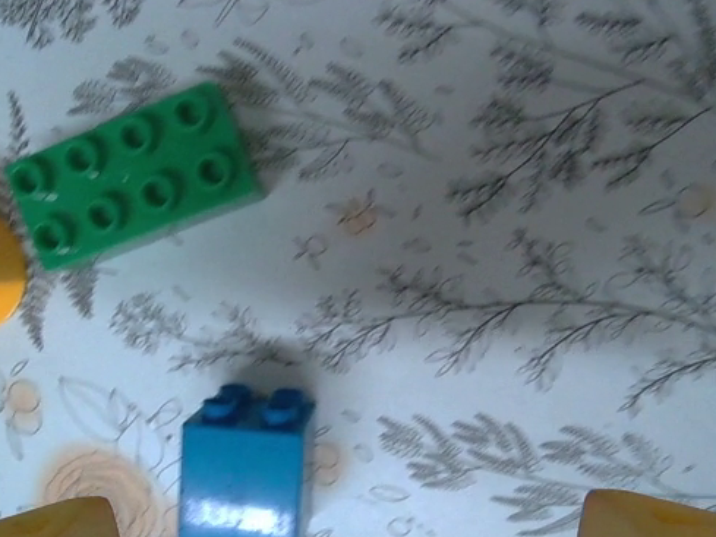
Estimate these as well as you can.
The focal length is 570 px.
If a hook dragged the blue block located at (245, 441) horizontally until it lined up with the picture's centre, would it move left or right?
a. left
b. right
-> b.
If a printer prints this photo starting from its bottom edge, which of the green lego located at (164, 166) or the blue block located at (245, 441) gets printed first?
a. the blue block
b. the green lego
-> a.
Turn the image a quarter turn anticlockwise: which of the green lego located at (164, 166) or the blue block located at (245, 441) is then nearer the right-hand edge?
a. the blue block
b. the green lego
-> a.
